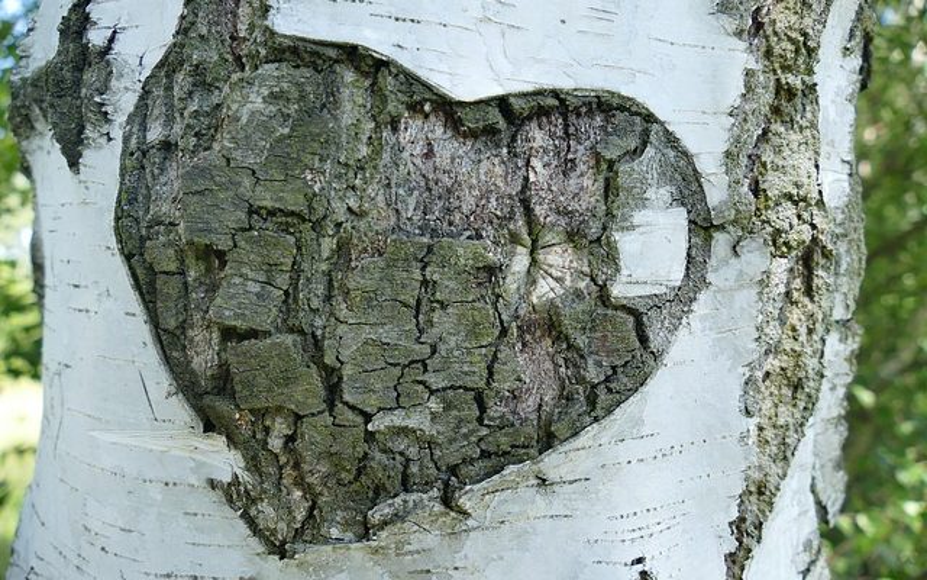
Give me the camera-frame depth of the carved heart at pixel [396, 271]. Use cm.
44.5 cm
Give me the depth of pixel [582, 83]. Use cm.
45.1 cm
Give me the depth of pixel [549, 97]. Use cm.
45.0 cm
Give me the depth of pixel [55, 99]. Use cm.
50.2 cm
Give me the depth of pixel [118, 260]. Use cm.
47.1 cm
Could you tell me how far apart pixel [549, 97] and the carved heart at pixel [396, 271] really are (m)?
0.078 m
